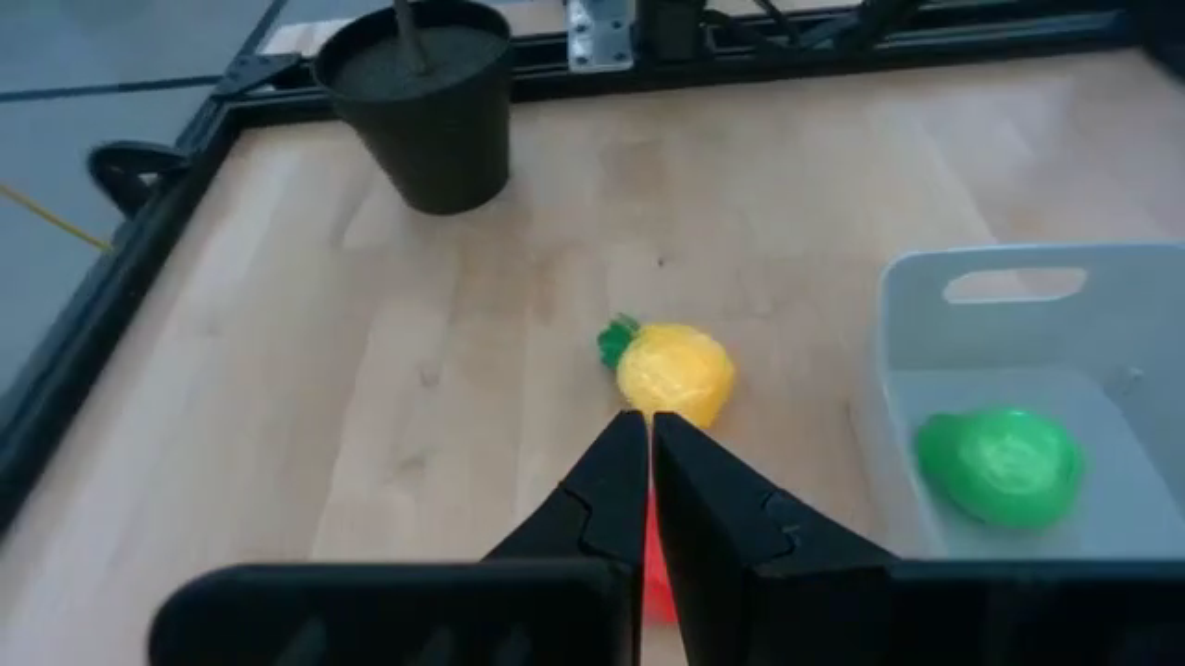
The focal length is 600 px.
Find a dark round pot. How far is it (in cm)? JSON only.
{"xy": [430, 123], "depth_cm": 34.5}
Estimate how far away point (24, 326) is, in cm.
155.7
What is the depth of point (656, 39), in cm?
46.1
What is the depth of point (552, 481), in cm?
28.6
